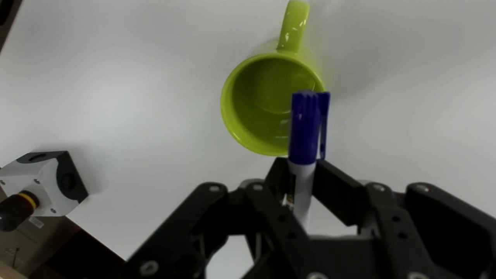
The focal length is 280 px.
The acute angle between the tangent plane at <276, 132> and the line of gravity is 2 degrees.
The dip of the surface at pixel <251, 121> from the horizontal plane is 88 degrees.
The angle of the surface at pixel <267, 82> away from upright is 88 degrees.
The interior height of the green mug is 8.9 cm.
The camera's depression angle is 61 degrees.
